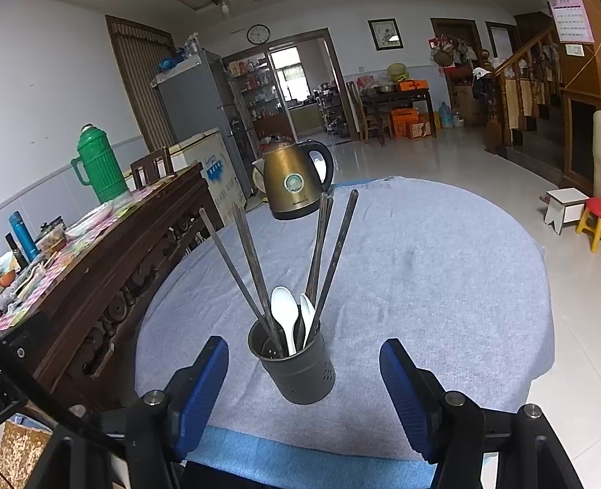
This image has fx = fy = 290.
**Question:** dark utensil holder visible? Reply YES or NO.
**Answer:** YES

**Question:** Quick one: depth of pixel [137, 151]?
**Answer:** Somewhere near 2.12 meters.

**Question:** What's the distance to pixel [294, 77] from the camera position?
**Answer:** Roughly 4.25 meters.

